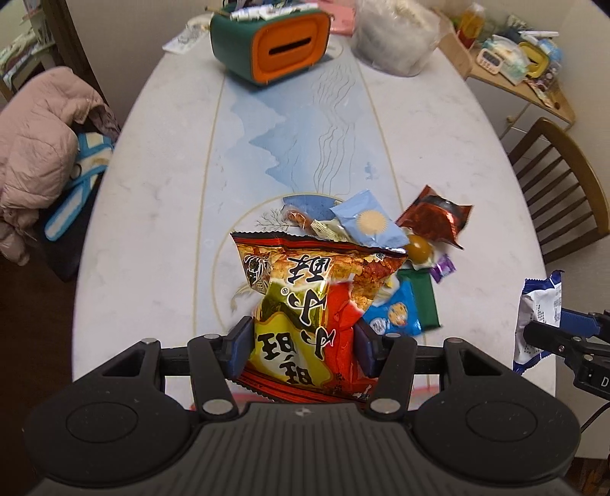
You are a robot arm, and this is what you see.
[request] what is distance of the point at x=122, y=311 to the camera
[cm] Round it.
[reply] Estimated at 32 cm.
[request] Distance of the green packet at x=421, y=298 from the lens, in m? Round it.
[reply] The camera is 0.35 m from the green packet at x=421, y=298.
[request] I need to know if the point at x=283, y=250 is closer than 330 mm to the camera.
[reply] yep
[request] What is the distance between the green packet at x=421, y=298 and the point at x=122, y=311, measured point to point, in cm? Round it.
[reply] About 40 cm apart.
